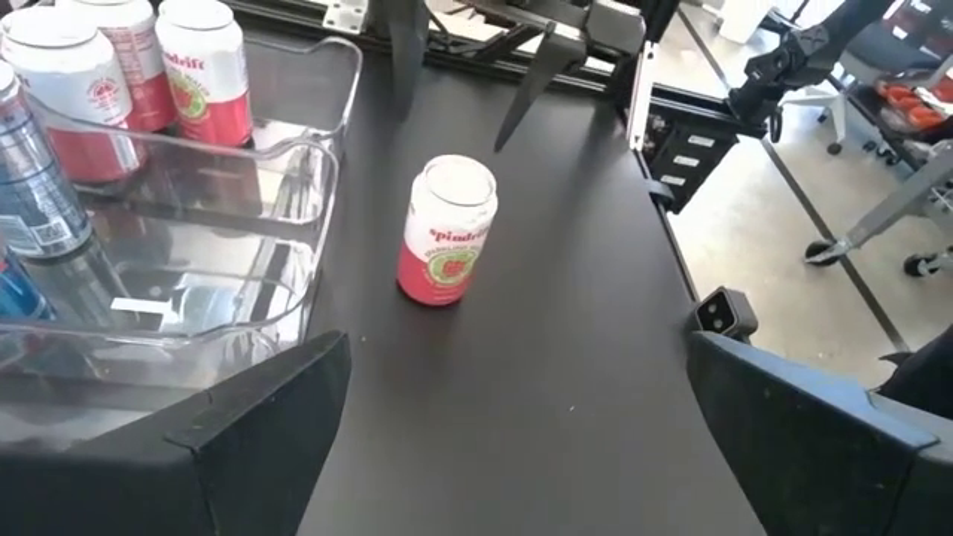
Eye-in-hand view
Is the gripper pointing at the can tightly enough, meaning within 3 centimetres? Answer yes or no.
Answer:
no
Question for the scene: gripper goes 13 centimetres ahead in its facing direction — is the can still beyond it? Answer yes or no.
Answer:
yes
